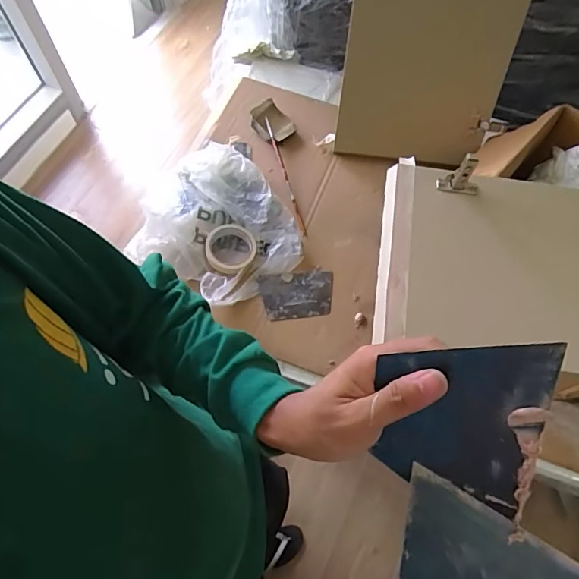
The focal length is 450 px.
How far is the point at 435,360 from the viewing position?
27.5 centimetres

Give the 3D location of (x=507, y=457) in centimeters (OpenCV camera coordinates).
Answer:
(13.1, 10.1, 26.9)

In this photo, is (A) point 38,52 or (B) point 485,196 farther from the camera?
(A) point 38,52

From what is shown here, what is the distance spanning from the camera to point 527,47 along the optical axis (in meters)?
0.912

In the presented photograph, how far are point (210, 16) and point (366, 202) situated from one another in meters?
1.620

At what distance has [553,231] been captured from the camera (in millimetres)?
749

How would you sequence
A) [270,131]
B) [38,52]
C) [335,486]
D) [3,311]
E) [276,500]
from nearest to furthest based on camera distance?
[3,311] < [276,500] < [270,131] < [335,486] < [38,52]

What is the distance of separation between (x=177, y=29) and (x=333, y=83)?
57.77 inches

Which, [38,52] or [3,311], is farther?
[38,52]

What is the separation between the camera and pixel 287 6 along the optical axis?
1027 mm

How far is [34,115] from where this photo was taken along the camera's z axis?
6.103ft

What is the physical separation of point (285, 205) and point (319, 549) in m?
1.111

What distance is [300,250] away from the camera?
2.893 ft

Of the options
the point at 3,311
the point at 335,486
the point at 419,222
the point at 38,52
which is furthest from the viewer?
the point at 38,52

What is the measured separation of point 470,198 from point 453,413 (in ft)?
1.865

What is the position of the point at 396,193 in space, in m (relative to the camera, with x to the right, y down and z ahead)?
(0.167, -0.148, 0.705)

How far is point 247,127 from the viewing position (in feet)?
3.336

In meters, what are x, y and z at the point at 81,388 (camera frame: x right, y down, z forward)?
(-0.136, 0.065, 0.300)

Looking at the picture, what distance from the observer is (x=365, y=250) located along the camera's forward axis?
0.900 meters

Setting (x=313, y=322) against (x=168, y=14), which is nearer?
(x=313, y=322)

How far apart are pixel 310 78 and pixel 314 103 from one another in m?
0.101

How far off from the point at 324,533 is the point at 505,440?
1360 mm

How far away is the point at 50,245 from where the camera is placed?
1.084ft
